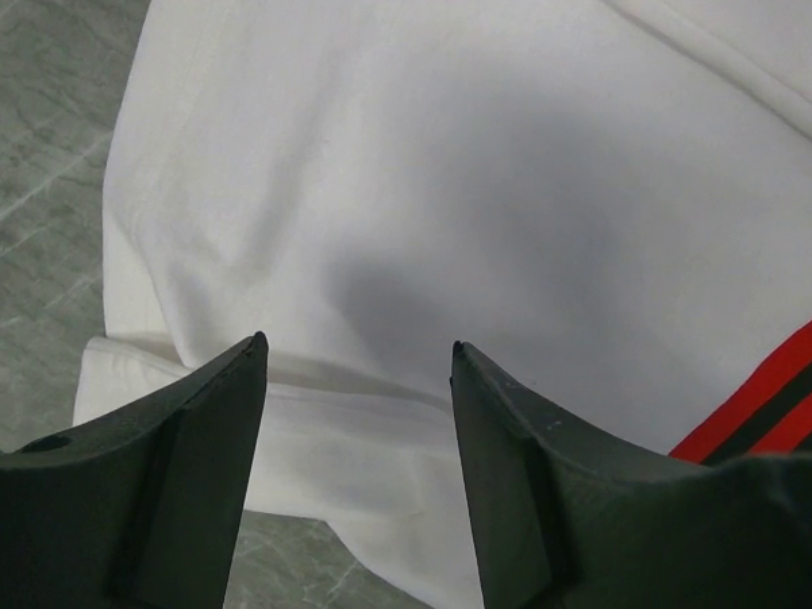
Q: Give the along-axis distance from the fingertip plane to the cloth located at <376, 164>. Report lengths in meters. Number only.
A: 0.055
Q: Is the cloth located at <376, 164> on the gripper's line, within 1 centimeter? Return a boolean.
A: false
